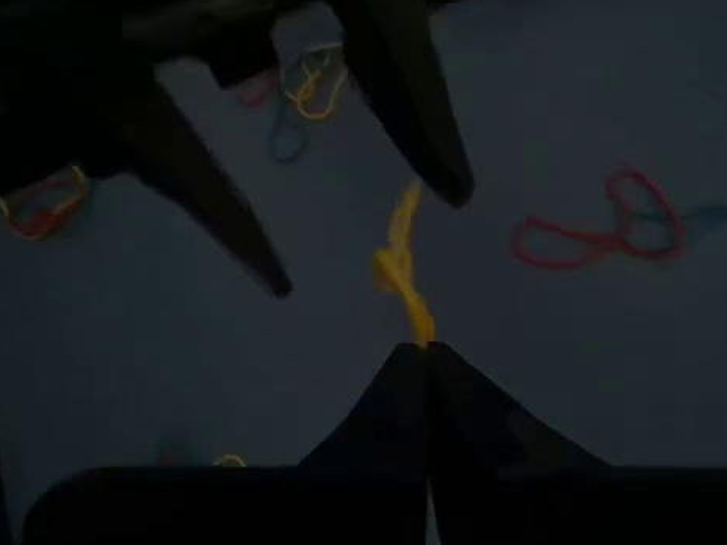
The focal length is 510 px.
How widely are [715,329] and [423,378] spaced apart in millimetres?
331

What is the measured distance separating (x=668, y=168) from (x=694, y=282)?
8.8cm

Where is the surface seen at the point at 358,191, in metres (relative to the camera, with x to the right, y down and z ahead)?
(-0.004, -0.065, 0.414)

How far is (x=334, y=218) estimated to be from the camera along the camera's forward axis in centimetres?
41.1

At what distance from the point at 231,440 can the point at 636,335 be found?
0.296 meters

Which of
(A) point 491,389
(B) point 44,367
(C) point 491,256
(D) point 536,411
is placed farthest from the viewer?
(B) point 44,367

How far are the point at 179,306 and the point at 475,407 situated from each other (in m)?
0.382

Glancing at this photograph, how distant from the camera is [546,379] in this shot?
0.342 meters

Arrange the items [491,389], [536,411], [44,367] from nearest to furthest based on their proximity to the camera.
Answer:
[491,389] → [536,411] → [44,367]

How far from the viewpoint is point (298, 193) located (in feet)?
1.394

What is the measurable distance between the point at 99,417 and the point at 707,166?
1.636 ft

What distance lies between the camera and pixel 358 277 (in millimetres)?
393

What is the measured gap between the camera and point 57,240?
0.461m

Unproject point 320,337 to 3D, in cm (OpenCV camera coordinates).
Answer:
(-3.2, 4.9, 38.5)

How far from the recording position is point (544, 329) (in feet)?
1.155

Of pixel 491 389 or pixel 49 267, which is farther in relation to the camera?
pixel 49 267

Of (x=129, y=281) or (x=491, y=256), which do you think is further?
(x=129, y=281)

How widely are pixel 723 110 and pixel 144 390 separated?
0.491 meters

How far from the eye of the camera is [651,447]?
317 mm

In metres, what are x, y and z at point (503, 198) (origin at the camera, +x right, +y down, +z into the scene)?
(0.107, -0.057, 0.387)

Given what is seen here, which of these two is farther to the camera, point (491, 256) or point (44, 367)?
point (44, 367)

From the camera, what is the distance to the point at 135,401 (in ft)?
1.316

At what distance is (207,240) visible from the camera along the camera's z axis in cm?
43.0
